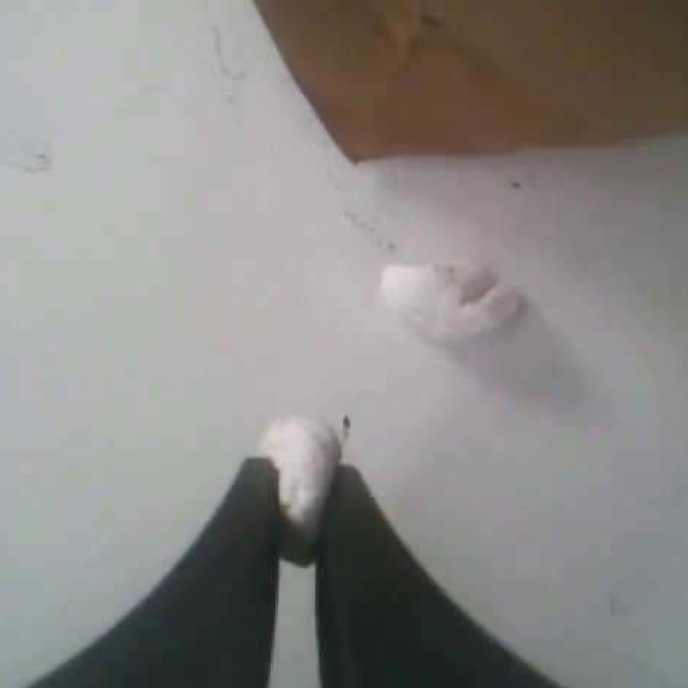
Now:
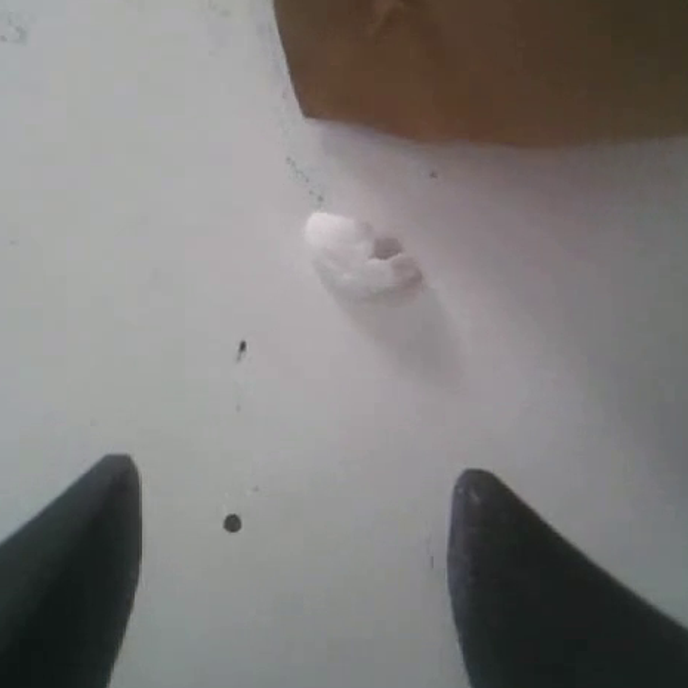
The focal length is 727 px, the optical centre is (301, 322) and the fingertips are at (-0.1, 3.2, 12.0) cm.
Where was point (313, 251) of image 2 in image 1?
[394, 309]
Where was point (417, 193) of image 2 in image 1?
[501, 211]
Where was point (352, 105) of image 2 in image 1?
[399, 141]
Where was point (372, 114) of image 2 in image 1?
[423, 145]
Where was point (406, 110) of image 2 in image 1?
[459, 133]
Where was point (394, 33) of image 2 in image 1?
[425, 56]
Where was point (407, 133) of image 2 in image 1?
[470, 152]
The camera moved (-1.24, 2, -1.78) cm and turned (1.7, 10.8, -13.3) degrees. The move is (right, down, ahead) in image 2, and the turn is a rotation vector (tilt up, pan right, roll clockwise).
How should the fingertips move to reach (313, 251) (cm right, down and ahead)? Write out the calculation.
Same point in image 1: (394, 309)
Lens distortion: small
Corrected for the turn = (394, 309) rotated by (-1.7, -10.8, 13.3) degrees = (256, 336)
Parallax in y = 336 - 251 = 85 px
Pixels from centre = 336 - 322 = 14 px
Depth = (focal length * move down - pixels from centre * move ahead) / parallax = (727 * 2 - 14 * (-1.78)) / 85 = (1454 - (-24.92)) / 85 = 1478.92 / 85 = 17.4 cm
Right of the camera = (x - centre x) * depth / focal length = (313 - 301) * 17.4 / 727 = 0.3 cm
Down from the camera = (y - centre y) * depth / focal length = (251 - 322) * 17.4 / 727 = -1.7 cm
From the fingertips = (right, down, depth) - fingertips = (0.3, -1.7, 17.4) - (-0.1, 3.2, 12.0) = (0.4, -4.9, 5.4) cm
Between the fingers? no
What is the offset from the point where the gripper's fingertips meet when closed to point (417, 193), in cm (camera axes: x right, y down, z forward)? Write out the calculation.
Same point in image 1: (501, 211)
Lens distortion: small
Corrected for the turn = (501, 211) rotated by (-1.7, -10.8, 13.3) degrees = (377, 268)
Parallax in y = 268 - 193 = 75 px
Pixels from centre = 268 - 322 = -54 px
Depth = (focal length * move down - pixels from centre * move ahead) / parallax = (727 * 2 - (-54) * (-1.78)) / 75 = (1454 - 96.12) / 75 = 1357.88 / 75 = 18.1 cm
Right of the camera = (x - centre x) * depth / focal length = (417 - 301) * 18.1 / 727 = 2.9 cm
Down from the camera = (y - centre y) * depth / focal length = (193 - 322) * 18.1 / 727 = -3.2 cm
From the fingertips = (right, down, depth) - fingertips = (2.9, -3.2, 18.1) - (-0.1, 3.2, 12.0) = (3.0, -6.4, 6.1) cm
Between the fingers? no
